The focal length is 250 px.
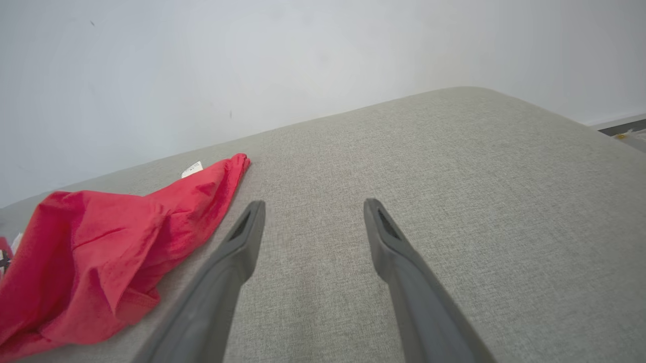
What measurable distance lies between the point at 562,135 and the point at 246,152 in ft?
1.221

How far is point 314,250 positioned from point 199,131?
538mm

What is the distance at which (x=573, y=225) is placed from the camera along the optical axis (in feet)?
0.533

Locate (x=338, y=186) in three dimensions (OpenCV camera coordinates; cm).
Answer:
(1.4, -1.4, 24.0)

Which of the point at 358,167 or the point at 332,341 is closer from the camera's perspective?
the point at 332,341

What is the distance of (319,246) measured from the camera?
19.2 cm

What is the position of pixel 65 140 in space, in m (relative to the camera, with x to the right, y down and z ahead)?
(-0.630, -0.146, 0.571)

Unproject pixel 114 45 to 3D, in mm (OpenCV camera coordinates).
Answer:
(-427, -317, 478)

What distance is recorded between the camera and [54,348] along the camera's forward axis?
0.536 feet

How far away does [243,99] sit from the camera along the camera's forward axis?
561mm

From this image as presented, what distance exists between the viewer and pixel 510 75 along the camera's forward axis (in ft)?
1.883

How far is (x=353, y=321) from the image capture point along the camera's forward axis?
0.149 meters

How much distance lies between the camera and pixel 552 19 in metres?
0.509

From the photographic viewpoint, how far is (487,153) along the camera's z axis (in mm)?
239

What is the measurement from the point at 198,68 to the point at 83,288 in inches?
20.25

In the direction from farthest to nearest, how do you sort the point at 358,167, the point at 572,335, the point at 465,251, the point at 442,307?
the point at 358,167 > the point at 465,251 > the point at 572,335 > the point at 442,307

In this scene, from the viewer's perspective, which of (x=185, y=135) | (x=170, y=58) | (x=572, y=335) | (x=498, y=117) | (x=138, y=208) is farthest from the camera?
(x=185, y=135)

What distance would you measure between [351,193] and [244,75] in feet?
1.481

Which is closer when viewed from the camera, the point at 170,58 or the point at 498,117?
the point at 498,117

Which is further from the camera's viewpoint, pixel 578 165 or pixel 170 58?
pixel 170 58

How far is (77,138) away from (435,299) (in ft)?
2.703

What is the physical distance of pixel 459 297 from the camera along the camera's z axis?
145 mm

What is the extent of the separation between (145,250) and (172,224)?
32mm
